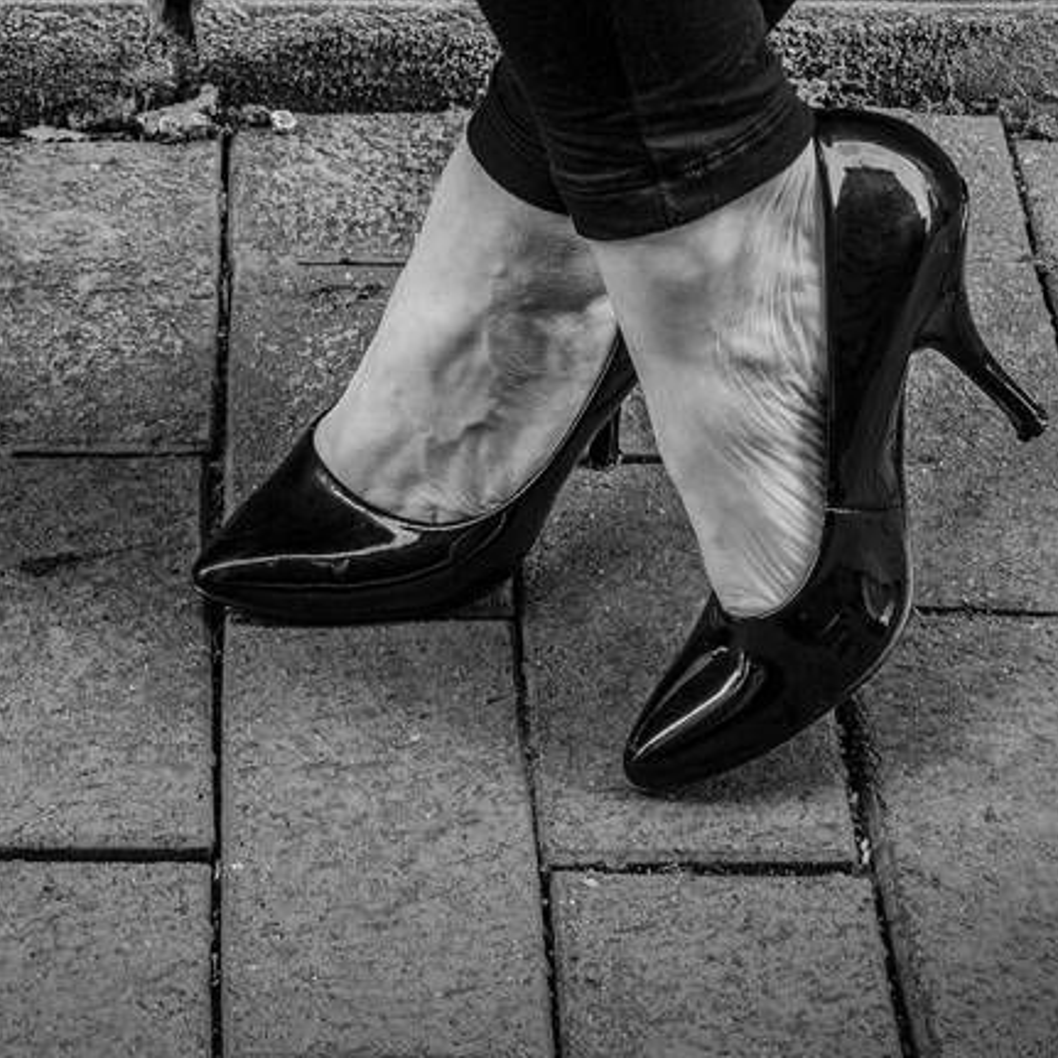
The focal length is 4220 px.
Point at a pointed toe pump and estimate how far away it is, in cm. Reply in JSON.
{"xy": [862, 462], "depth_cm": 139.6}
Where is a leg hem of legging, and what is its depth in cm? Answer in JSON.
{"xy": [698, 177], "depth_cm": 131.7}
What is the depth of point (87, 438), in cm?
159.2
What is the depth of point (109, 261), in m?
1.69
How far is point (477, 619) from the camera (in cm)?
150.0
